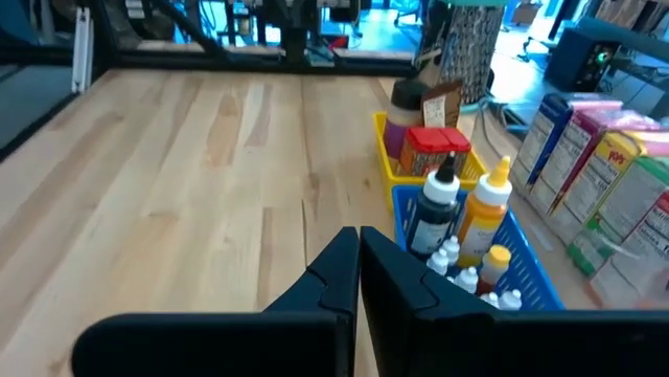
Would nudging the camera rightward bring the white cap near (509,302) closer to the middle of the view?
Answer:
yes
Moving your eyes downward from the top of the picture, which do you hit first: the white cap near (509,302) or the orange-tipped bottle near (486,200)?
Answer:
the orange-tipped bottle
